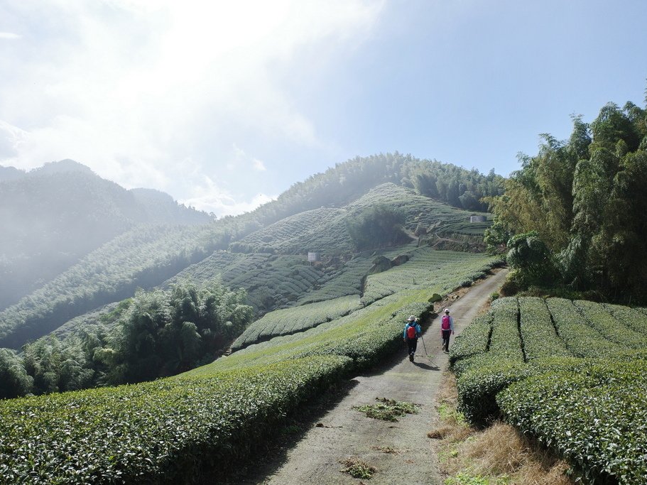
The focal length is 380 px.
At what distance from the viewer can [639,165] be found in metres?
22.6

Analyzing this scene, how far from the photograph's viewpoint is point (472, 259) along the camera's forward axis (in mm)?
67198

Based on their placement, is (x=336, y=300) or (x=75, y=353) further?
(x=336, y=300)

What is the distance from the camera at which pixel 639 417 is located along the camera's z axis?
5.30 metres

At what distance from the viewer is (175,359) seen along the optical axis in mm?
50621

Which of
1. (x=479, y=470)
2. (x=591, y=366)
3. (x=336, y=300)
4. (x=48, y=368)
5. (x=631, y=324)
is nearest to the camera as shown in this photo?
(x=479, y=470)

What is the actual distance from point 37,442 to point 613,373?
11.2 meters

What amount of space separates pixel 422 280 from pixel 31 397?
51.6 meters

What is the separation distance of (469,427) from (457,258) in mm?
64927

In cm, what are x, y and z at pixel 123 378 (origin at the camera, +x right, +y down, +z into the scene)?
(-2543, 1723, 4693)

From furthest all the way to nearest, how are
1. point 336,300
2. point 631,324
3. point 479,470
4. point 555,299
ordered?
point 336,300 > point 555,299 > point 631,324 > point 479,470

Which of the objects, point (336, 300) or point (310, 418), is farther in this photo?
point (336, 300)

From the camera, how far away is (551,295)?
30767 mm

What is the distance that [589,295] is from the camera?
92.2 feet

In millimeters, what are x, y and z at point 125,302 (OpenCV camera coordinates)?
(-36111, 11031, 67368)

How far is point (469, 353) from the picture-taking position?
1553 centimetres

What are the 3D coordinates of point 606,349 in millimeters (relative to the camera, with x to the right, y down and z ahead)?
(10269, 3886, 14002)

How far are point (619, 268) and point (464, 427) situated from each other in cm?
2174

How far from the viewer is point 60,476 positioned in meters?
4.81

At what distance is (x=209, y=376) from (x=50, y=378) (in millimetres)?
41712

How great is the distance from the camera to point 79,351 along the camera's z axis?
51664mm

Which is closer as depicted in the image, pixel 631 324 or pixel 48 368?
pixel 631 324

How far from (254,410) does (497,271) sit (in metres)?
50.0
